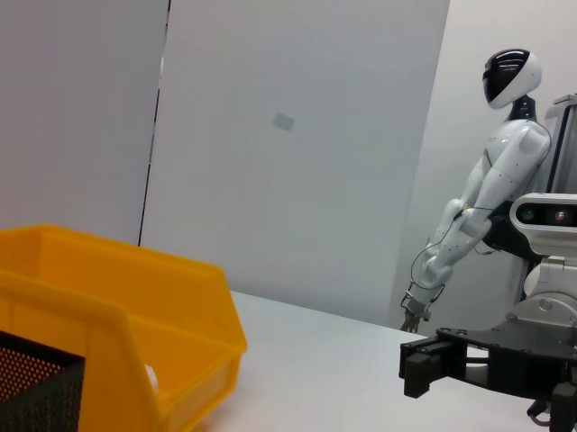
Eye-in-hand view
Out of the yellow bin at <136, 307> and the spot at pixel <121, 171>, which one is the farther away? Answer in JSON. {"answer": "spot at pixel <121, 171>"}
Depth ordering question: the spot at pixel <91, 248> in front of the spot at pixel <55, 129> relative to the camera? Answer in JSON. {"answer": true}
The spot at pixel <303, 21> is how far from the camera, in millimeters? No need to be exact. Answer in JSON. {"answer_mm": 796}
